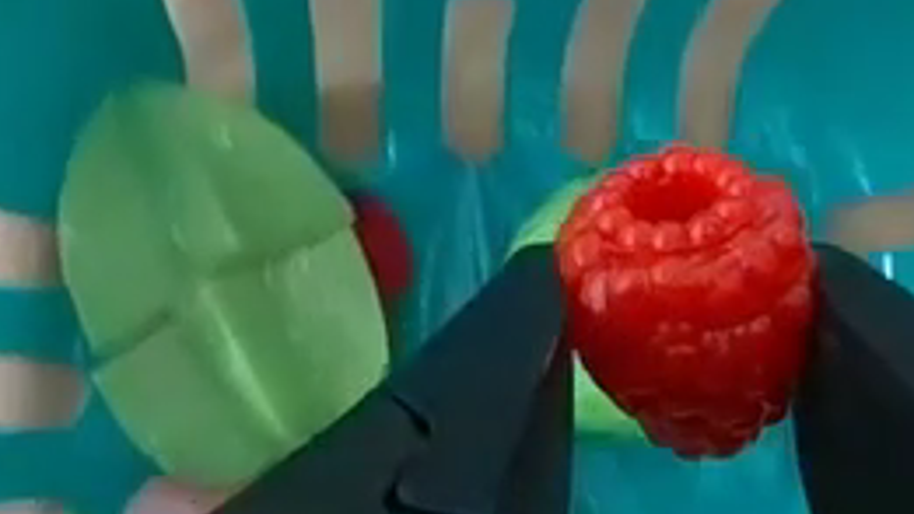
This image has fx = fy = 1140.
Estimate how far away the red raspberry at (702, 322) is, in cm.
9.8
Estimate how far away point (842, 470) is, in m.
0.088
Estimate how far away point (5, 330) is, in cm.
21.3
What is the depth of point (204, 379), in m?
0.190
